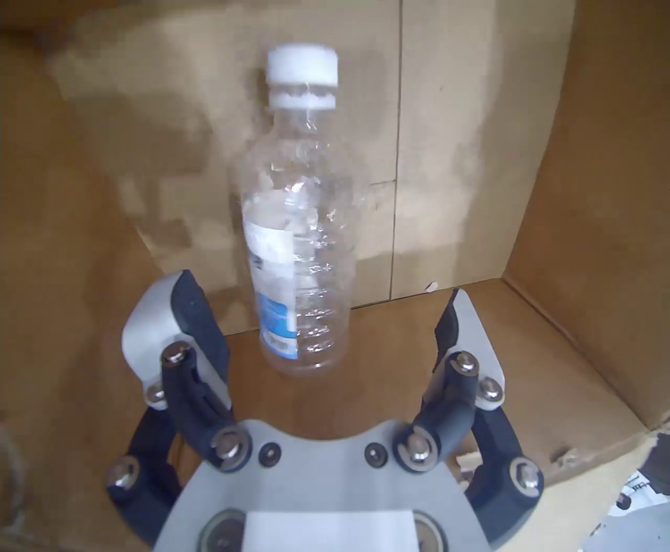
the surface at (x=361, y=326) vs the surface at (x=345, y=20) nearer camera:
surface at (x=345, y=20)
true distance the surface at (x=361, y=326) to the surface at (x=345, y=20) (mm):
196
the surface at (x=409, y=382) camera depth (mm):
173
